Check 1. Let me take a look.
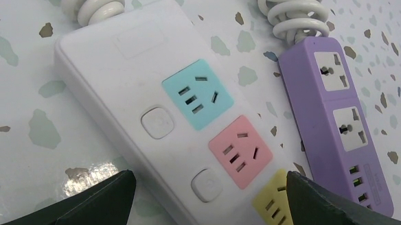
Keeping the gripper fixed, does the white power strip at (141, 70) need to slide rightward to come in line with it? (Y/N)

Y

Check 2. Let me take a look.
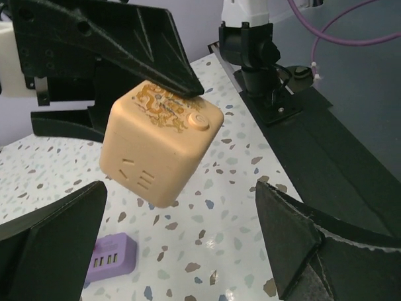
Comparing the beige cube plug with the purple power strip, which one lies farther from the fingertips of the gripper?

purple power strip

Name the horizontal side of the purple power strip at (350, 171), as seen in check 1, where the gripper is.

left

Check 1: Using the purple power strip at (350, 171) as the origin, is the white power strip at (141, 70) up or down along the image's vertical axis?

up

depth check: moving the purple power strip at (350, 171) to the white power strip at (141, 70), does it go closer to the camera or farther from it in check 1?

closer

